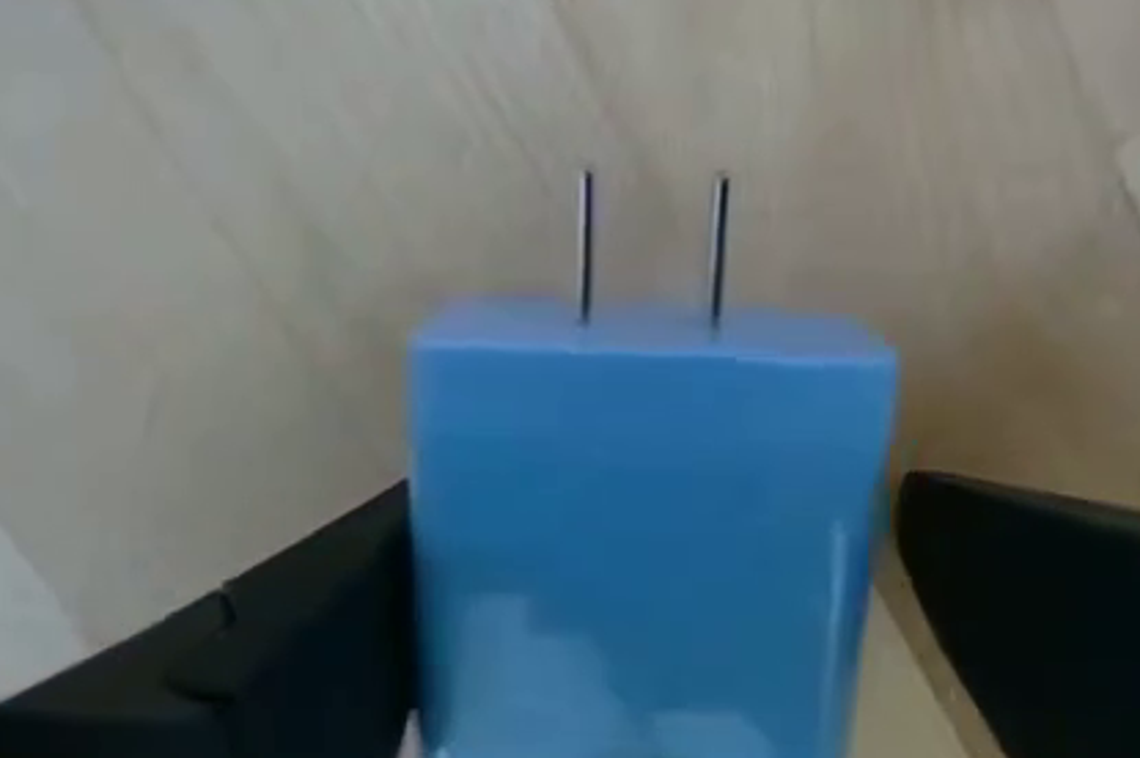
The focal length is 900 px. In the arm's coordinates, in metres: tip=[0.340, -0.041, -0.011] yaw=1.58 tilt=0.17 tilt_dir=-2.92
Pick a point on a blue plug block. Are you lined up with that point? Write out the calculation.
Blue plug block: pixel (649, 468)
Going straight down, the gripper lands at: (685, 516)
Error right in the image ~ -0.005 m
Error up in the image ~ 0.014 m
Image right, in the arm's axes = (cos(yaw), sin(yaw)) = (cos(1.58), sin(1.58)) = (-0.009, 1.000)
Image up, in the arm's axes = (-sin(yaw), cos(yaw)) = (-1.000, -0.009)
Move = error right * image right + error up * image up = -0.005 * (-0.009, 1.000) + 0.014 * (-1.000, -0.009) = (-0.014, -0.005) m
Goal = tip + move = (0.340, -0.041) + (-0.014, -0.005) = (0.326, -0.046) m
Length of the move = sqrt((-0.014)**2 + (-0.005)**2) = 0.015 m
Lined up (within 0.02 m)? 0.015 < 0.02, so yes
